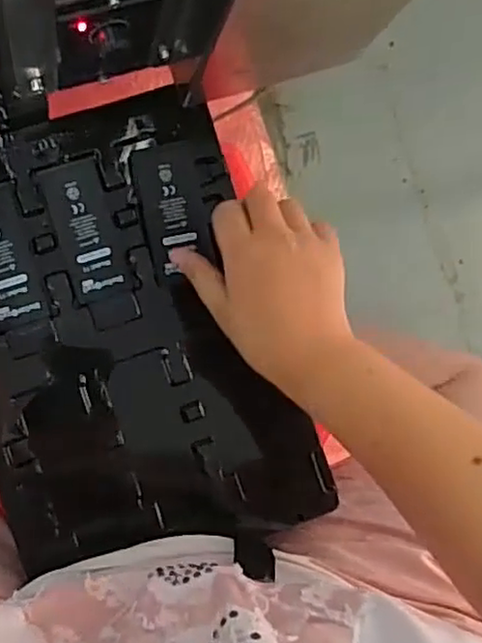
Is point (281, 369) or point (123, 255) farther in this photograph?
point (123, 255)

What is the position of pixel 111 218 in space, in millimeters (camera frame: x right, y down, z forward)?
(-96, -74, 458)

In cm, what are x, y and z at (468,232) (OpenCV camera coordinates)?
(36.0, -14.4, 115.7)

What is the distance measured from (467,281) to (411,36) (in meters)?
0.414

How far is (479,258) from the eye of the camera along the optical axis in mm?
1157

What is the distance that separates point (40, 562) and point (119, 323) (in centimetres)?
17.6

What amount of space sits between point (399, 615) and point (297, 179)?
0.907 metres

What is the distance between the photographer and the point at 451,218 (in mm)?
1152

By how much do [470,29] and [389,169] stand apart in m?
0.278

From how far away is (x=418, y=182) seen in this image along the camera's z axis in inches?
44.89

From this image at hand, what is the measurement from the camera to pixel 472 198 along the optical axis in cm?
116.1

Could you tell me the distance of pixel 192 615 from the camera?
24.9 cm

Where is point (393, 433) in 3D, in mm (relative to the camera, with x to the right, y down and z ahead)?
(78, 61, 368)

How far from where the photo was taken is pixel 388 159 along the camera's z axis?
44.85 inches

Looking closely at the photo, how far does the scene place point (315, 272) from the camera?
0.393 m

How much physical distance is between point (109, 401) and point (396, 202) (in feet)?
2.655

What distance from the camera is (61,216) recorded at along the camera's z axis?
44.9cm

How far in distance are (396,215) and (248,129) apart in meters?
0.287

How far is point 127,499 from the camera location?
44.9 cm

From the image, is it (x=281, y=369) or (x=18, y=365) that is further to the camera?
(x=18, y=365)
